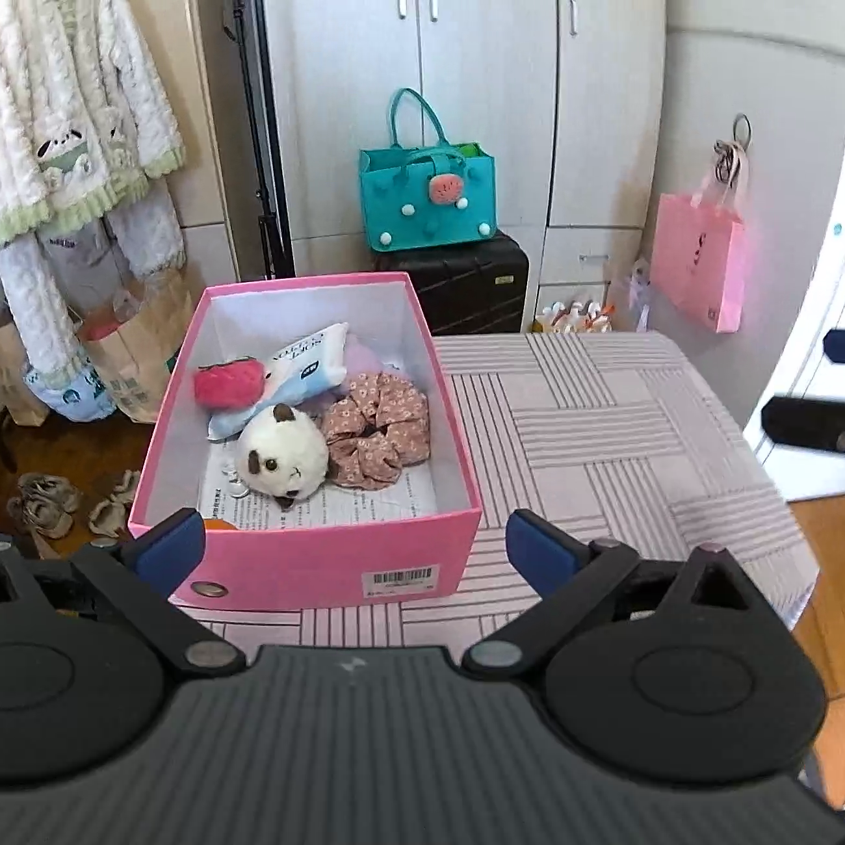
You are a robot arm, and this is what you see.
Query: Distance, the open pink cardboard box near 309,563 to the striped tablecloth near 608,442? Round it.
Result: roughly 32 cm
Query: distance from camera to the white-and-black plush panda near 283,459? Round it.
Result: 35 cm or so.
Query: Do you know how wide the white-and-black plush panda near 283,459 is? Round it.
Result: That'd be about 7 cm.
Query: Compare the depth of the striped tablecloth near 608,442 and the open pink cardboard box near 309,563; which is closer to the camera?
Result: The open pink cardboard box, I think.
